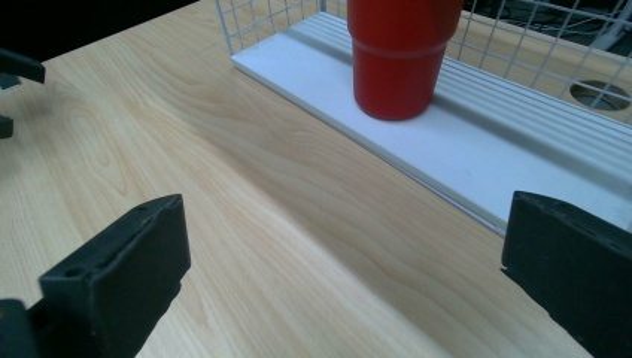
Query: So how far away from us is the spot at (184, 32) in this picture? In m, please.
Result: about 0.461 m
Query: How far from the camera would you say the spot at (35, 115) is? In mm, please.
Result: about 358 mm
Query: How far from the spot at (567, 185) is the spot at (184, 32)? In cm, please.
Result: about 48.6 cm
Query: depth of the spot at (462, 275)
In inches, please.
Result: about 8.4 in
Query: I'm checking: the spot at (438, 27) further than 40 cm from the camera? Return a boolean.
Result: false
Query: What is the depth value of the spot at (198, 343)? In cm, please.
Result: about 19.7 cm
